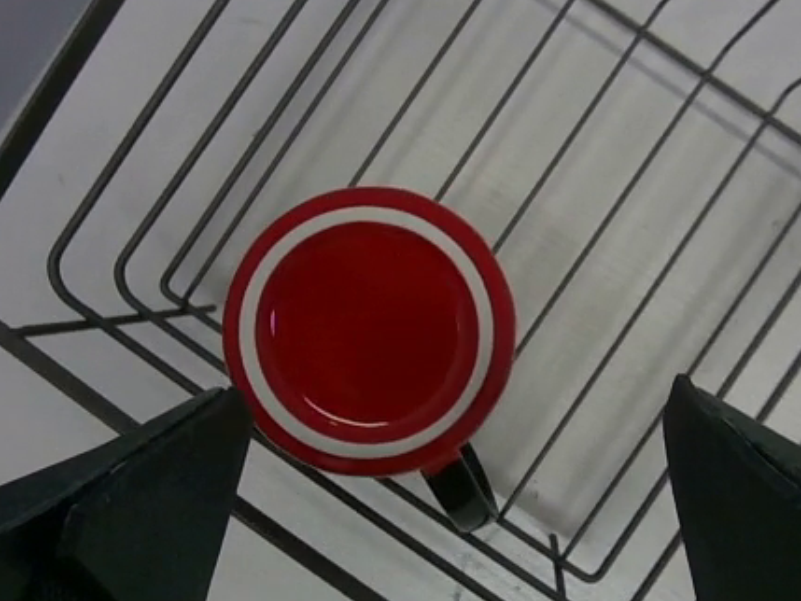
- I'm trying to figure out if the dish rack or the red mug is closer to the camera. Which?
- The red mug is closest.
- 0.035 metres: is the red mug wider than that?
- Yes
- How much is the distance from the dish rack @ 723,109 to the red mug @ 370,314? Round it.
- It comes to 0.19 metres.
